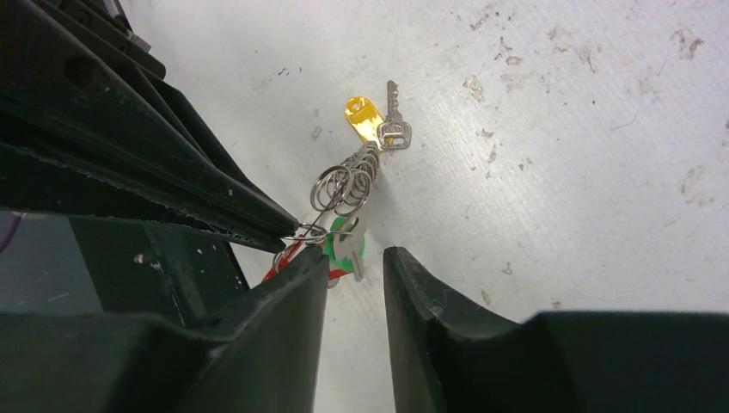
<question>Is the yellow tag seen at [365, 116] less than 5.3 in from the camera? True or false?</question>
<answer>false</answer>
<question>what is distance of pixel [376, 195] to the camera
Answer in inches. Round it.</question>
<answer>Relative to the camera, pixel [376, 195] sits at a depth of 11 in.</answer>
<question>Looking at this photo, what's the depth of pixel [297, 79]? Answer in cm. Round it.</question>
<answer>Pixel [297, 79] sits 30 cm from the camera.</answer>
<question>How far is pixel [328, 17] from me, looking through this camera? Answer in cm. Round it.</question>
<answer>Pixel [328, 17] is at a depth of 30 cm.</answer>
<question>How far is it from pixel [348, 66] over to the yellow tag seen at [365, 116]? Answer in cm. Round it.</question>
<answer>The vector from pixel [348, 66] to the yellow tag seen at [365, 116] has a length of 4 cm.</answer>
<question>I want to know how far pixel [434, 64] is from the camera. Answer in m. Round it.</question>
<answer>Seen from the camera, pixel [434, 64] lies at a depth of 0.28 m.</answer>
